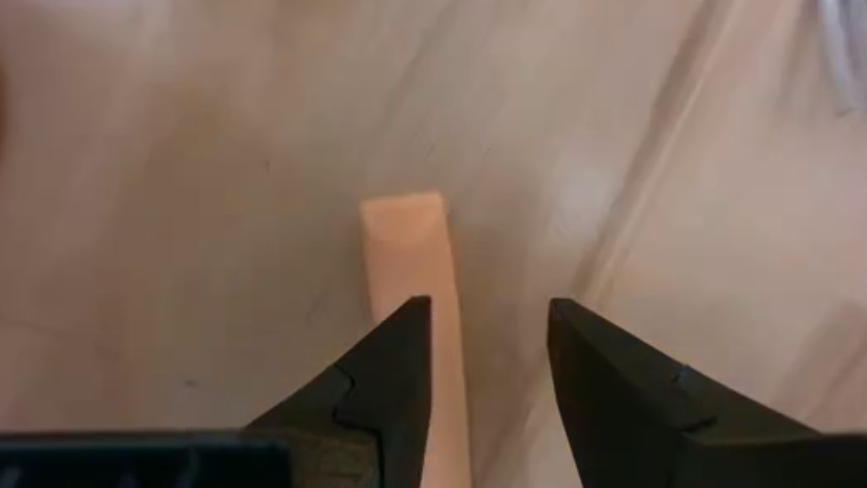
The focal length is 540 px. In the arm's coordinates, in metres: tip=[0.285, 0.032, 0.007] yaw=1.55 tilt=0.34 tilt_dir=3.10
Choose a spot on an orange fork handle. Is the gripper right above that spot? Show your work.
Orange fork handle: pixel (403, 233)
Where the gripper would land: (484, 305)
Error right in the image ≈ -0.019 m
Error up in the image ≈ 0.018 m
Image right, in the arm's axes = (cos(yaw), sin(yaw)) = (cos(1.55), sin(1.55)) = (0.021, 1.000)
Image up, in the arm's axes = (-sin(yaw), cos(yaw)) = (-1.000, 0.021)
Move = error right × image right + error up × image up = -0.019 × (0.021, 1.000) + 0.018 × (-1.000, 0.021) = (-0.018, -0.019) m
Target = tip + move = (0.285, 0.032) + (-0.018, -0.019) = (0.267, 0.013) m
Distance to move = √((-0.018)² + (-0.019)²) = 0.026 m
Lined up (within 0.02 m)? 0.026 ≥ 0.02, so no
